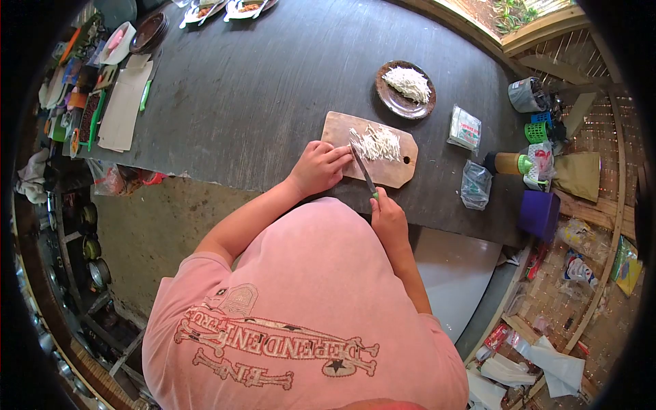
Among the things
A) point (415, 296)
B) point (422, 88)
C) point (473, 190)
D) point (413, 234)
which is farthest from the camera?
point (413, 234)

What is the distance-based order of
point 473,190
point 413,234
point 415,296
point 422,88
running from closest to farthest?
1. point 415,296
2. point 422,88
3. point 473,190
4. point 413,234

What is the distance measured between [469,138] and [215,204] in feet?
5.586

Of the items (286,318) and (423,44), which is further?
(423,44)

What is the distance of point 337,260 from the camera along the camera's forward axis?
12.64 inches

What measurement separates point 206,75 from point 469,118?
0.833m

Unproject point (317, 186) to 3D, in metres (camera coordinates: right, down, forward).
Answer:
(-0.032, -0.063, 0.500)

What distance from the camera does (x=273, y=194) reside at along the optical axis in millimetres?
476

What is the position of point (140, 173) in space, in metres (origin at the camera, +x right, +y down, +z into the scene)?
(-1.633, -0.338, 1.205)

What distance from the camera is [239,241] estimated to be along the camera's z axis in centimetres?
41.6

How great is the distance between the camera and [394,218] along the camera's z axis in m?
0.458

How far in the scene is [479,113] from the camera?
1.803 feet

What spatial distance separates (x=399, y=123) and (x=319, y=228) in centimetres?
39.0

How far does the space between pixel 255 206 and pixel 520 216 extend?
1061 mm

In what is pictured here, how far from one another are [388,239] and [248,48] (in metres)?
0.672

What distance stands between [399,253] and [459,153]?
16.19 inches

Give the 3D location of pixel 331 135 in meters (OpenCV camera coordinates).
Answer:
(0.000, -0.199, 0.511)

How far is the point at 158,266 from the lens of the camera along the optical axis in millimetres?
1537

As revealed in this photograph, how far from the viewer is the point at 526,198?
0.625 m

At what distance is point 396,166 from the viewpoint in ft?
1.807

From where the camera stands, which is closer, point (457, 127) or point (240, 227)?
point (240, 227)

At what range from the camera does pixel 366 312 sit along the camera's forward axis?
0.812ft

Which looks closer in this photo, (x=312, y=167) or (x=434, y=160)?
(x=312, y=167)
